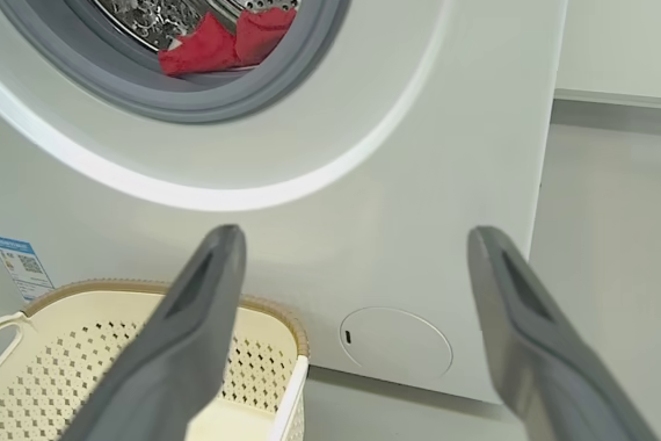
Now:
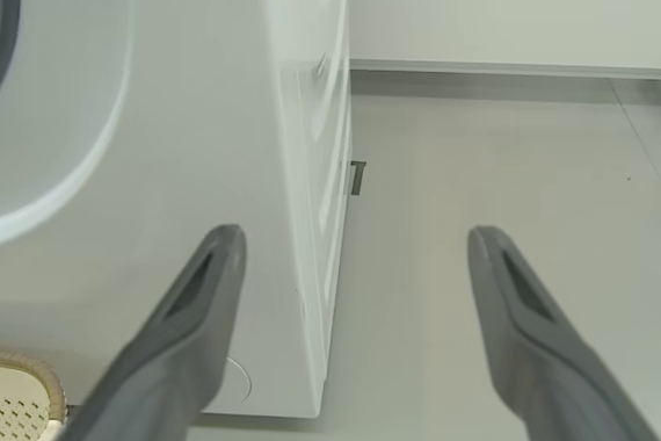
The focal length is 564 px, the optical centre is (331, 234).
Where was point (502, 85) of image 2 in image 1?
out of view
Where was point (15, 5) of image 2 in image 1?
[344, 12]
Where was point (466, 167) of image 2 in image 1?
[645, 198]
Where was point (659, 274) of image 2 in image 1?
out of view
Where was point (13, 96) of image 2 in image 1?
[318, 85]
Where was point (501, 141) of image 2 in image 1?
out of view
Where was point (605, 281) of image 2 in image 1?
out of view
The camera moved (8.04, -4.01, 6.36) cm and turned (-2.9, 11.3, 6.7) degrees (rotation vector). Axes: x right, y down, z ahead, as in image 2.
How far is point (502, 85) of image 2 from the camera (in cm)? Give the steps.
In image 1: out of view, so can't triangulate
Depth ≈ 97.6 cm
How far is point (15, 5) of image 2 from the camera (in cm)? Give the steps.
In image 1: (344, 12)
Lens distortion: small
Corrected for the turn = (344, 12) rotated by (2.9, -11.3, -6.7) degrees = (202, -20)
Parallax in x = 202 - 15 = 187 px
Pixels from centre = 202 - 331 = -129 px
Depth = (focal length · move right - pixels from centre · move ahead) / parallax = (564 · 8.04 - (-129) · 6.36) / 187 = (4534.56 - (-820.44)) / 187 = 5355 / 187 = 28.6 cm
